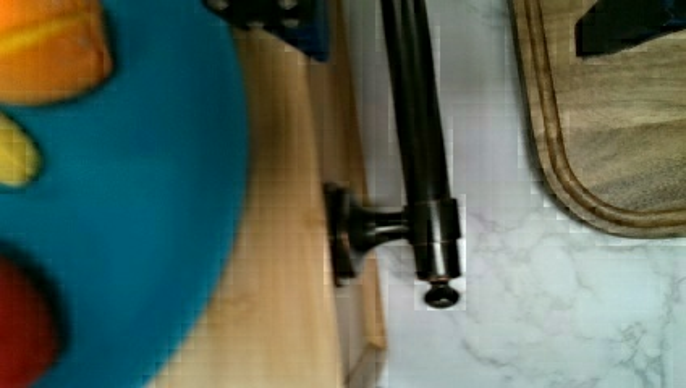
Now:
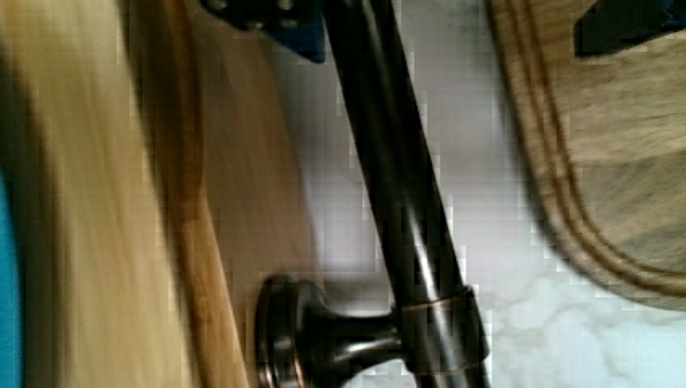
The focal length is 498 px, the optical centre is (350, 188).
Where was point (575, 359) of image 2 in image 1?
[552, 273]
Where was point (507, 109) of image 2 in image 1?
[519, 88]
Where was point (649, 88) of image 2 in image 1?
[621, 79]
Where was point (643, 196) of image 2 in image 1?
[610, 155]
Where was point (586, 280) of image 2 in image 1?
[567, 216]
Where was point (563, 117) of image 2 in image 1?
[558, 95]
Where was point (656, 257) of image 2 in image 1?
[615, 199]
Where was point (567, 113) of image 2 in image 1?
[560, 93]
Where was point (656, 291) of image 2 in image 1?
[613, 222]
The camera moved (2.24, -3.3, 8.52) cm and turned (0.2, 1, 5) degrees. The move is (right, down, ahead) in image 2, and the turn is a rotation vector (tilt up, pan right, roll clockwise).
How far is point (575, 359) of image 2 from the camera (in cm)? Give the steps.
In image 1: (552, 273)
Lens distortion: small
Without the rotation = (552, 273) rotated by (-0.2, -1, -5) degrees = (549, 257)
Parallax in y = 257 - 359 = -102 px
Pixels from centre = 257 - 188 = 69 px
Depth = (focal length * move down - pixels from centre * move ahead) / parallax = (498 * (-3.3) - 69 * 8.52) / (-102) = (-1643.4 - 587.88) / (-102) = -2231.28 / (-102) = 21.9 cm
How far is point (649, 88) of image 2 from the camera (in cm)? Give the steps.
In image 1: (621, 79)
Lens distortion: small
Without the rotation = (621, 79) rotated by (-0.2, -1, -5) degrees = (599, 59)
Parallax in x = 599 - 649 = -50 px
Pixels from centre = 599 - 350 = 249 px
Depth = (focal length * move right - pixels from centre * move ahead) / parallax = (498 * 2.24 - 249 * 8.52) / (-50) = (1115.52 - 2121.48) / (-50) = -1005.96 / (-50) = 20.1 cm
